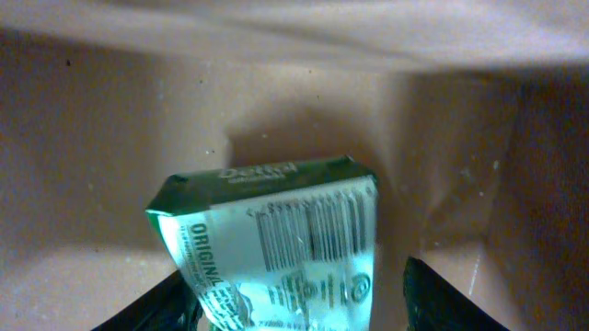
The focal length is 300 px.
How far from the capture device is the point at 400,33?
0.297 ft

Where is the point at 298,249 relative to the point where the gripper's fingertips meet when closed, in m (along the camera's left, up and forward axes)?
(-0.002, 0.017, -0.031)

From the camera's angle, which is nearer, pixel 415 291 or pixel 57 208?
pixel 415 291

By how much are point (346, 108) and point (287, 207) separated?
0.159ft

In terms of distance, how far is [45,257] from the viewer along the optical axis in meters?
0.108

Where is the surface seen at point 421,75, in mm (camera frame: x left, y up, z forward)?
(-41, 28, 94)

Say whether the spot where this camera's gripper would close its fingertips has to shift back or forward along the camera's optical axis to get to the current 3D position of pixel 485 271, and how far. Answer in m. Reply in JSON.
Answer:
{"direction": "forward", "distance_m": 0.017}

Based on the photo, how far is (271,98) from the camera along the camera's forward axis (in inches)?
3.75

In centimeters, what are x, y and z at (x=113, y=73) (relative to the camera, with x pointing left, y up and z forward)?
(5.6, 2.9, 9.3)

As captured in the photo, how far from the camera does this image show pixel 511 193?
0.104 m

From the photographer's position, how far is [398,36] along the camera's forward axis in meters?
0.091

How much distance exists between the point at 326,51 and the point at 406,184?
0.052m

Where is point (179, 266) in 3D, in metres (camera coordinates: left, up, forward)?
(0.025, -0.023, 0.066)

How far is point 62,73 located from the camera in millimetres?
93

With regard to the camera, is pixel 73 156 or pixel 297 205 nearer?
pixel 297 205

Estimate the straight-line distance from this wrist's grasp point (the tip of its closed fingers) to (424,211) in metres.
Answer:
0.052

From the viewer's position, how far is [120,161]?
0.327ft

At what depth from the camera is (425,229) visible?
0.352ft

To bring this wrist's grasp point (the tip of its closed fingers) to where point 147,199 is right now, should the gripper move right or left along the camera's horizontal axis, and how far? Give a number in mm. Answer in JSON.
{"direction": "left", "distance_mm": 50}

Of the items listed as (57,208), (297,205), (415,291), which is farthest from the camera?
(57,208)

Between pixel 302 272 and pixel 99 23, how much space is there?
93 millimetres

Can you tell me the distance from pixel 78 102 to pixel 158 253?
0.058 metres

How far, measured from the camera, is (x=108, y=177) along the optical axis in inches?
3.98

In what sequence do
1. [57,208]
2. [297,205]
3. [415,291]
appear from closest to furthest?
[297,205], [415,291], [57,208]

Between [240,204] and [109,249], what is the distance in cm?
7.6

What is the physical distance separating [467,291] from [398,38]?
0.098 metres
